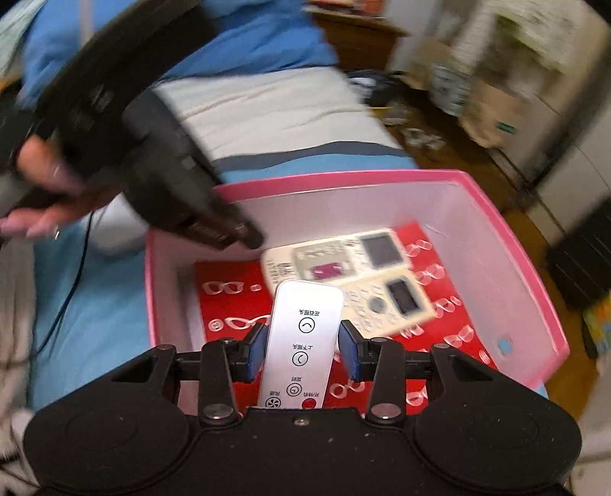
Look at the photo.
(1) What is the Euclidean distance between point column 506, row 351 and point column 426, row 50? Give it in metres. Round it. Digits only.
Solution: 1.52
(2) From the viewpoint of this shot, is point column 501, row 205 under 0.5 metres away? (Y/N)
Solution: N
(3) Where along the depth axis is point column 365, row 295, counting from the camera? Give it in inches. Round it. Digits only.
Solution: 10
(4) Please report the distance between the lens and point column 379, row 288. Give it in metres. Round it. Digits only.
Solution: 0.27
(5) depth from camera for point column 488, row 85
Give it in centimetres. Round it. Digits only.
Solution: 84
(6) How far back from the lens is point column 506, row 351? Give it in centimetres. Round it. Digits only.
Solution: 22
